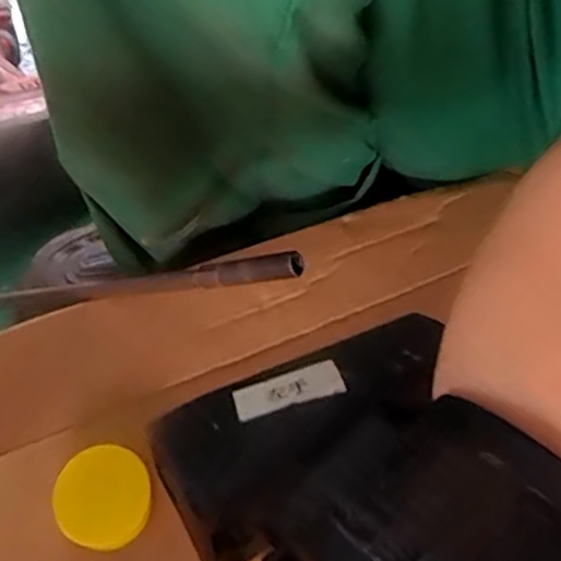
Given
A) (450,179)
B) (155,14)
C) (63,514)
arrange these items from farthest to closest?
(450,179) → (63,514) → (155,14)

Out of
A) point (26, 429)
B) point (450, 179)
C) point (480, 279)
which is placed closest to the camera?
point (480, 279)

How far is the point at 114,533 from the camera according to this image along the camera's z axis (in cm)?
27.5

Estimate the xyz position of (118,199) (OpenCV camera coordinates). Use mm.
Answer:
(-75, -37, 309)

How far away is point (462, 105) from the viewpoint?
1.120ft

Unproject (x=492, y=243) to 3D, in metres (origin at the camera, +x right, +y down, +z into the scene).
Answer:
(0.043, -0.008, 0.141)

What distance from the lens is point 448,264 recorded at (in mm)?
349

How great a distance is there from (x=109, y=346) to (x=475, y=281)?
0.752 feet

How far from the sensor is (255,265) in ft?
0.894

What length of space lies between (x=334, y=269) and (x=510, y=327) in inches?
8.91

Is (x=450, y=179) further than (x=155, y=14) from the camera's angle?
Yes

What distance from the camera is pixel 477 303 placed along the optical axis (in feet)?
0.434

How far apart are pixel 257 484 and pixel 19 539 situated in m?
0.199

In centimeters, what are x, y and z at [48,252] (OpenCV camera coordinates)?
(-14.6, -1.7, 42.2)

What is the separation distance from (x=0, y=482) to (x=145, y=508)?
0.070 m

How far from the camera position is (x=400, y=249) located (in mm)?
357

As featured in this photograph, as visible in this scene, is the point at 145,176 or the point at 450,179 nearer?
the point at 145,176

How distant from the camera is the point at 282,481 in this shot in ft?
0.451

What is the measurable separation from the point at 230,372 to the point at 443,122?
16.9 cm

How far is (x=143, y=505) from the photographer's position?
0.281 m

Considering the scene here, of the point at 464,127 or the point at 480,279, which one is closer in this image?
the point at 480,279

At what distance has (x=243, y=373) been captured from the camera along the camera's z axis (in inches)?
12.70

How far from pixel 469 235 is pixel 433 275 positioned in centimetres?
3.4
